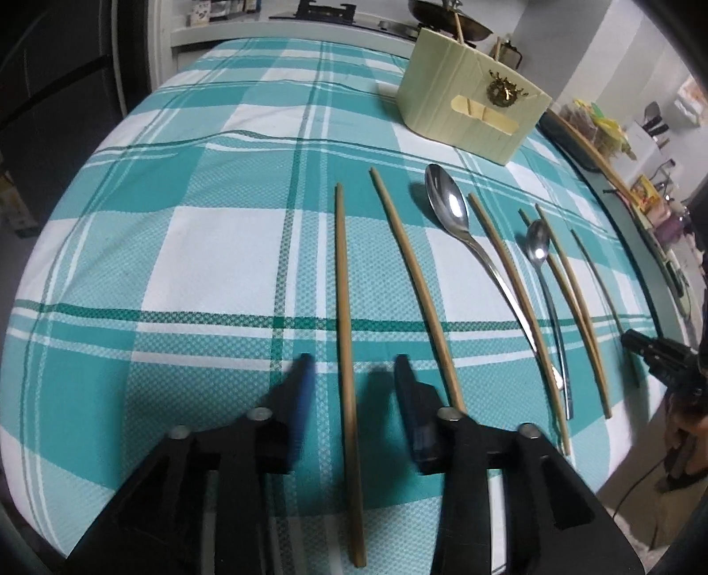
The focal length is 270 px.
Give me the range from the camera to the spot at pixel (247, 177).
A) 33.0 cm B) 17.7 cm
B
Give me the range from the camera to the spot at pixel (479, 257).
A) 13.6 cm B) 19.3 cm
B
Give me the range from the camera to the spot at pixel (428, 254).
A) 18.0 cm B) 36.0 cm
A
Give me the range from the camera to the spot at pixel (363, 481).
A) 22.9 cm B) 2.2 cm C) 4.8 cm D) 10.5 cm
D
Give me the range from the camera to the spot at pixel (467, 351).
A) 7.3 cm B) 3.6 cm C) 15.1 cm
C
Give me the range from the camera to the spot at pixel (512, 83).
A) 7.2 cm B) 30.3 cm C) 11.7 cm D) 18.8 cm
D
